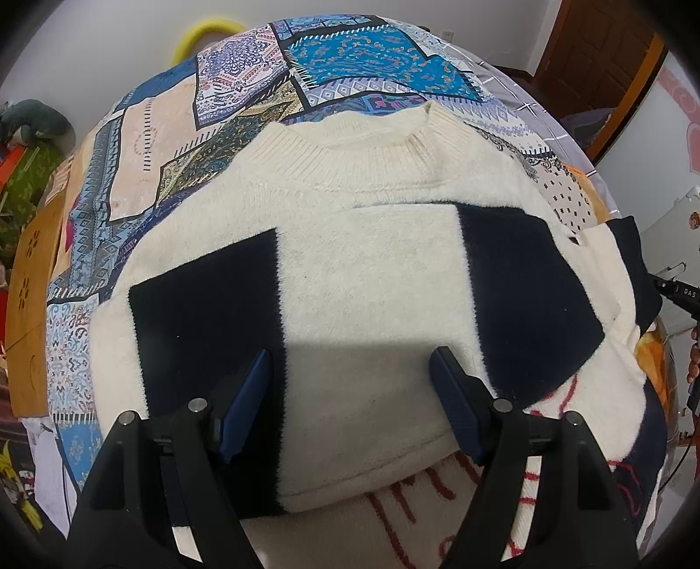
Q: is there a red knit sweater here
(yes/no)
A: no
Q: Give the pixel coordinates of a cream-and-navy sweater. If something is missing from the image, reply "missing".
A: column 372, row 272
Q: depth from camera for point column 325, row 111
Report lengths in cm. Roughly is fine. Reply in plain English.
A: The range from the camera to point column 325, row 111 is 22 cm.
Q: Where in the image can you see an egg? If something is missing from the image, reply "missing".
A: missing
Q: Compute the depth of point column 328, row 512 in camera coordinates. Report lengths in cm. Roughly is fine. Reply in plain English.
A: The photo places point column 328, row 512 at a depth of 8 cm.
